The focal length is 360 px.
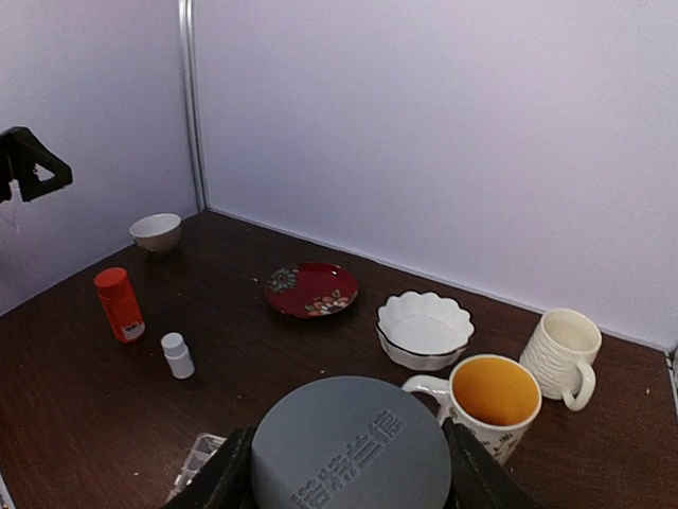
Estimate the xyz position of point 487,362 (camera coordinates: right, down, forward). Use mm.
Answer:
(137, 105, 314)

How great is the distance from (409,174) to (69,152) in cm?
71.9

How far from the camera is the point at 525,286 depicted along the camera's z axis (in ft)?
1.932

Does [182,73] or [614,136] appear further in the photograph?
[182,73]

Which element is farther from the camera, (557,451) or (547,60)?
(547,60)

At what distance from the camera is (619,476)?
27.6cm

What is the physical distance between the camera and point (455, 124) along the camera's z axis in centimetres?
55.1

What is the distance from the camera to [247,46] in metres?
0.696

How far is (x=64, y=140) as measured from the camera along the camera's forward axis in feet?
1.907

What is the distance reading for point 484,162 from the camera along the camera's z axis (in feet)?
1.805

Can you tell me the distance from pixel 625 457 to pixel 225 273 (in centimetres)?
71.0

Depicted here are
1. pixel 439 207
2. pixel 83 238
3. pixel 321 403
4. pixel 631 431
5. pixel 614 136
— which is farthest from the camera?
pixel 83 238

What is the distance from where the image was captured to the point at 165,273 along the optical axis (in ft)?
2.133

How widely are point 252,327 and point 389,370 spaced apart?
0.214 metres

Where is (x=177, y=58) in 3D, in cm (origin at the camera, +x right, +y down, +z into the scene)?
(-43.0, -49.6, 76.7)

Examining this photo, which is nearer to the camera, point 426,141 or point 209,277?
point 426,141

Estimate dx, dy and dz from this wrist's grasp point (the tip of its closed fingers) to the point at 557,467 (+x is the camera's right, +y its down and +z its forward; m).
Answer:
(0.241, 0.190, 0.215)

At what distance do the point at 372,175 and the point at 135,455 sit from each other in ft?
1.944

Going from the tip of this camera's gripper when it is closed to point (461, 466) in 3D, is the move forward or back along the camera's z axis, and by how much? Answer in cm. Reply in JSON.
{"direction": "back", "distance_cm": 1.7}

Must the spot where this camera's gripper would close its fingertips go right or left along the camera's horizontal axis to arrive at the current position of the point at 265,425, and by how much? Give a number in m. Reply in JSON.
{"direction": "left", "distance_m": 0.022}

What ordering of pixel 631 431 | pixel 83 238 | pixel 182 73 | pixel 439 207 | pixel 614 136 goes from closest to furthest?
pixel 631 431, pixel 614 136, pixel 439 207, pixel 83 238, pixel 182 73

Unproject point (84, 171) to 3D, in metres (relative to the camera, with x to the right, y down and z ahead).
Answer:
(-0.584, -0.181, 0.648)

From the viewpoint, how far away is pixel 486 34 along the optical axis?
46.2 cm

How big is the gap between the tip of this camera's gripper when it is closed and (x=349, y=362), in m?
0.390

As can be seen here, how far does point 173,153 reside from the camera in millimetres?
856

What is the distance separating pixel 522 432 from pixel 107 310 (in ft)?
1.752

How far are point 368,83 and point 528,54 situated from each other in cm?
28.5
